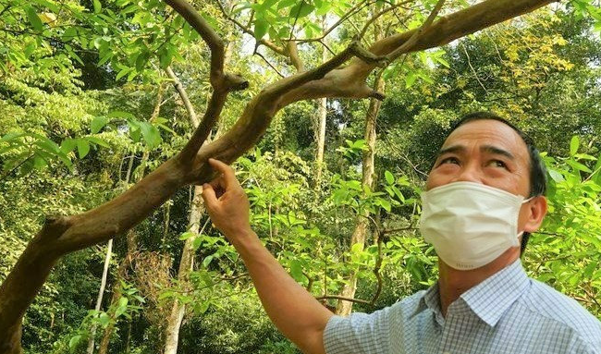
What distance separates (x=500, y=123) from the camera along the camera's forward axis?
120 cm

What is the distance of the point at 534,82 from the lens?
12.3m

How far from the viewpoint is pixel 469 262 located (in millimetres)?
1144

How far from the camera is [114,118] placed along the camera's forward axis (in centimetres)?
140

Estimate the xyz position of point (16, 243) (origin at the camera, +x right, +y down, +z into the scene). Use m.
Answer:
(-3.94, 0.93, 9.04)

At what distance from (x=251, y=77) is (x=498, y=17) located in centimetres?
823

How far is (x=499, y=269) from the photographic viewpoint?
3.78 feet

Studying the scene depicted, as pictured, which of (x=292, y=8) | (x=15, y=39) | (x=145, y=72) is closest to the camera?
(x=292, y=8)

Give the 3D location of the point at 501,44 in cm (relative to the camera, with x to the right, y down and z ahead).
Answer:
(327, -216, 967)

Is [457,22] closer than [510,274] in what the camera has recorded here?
No

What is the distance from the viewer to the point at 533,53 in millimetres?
9549

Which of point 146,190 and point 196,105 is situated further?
point 196,105

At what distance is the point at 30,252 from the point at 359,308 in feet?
29.3

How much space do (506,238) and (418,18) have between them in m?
1.71

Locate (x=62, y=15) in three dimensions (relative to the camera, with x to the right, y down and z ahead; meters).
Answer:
(-1.47, -1.01, 3.99)

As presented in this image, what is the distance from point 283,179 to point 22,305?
8255 millimetres

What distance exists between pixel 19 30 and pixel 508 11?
7.59ft

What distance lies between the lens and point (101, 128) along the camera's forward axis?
132 centimetres

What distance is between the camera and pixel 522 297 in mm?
1017

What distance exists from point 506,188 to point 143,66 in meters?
1.42

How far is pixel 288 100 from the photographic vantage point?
1.48 metres

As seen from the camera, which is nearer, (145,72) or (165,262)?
(145,72)

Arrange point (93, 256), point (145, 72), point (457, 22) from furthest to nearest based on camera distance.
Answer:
point (93, 256) > point (145, 72) > point (457, 22)
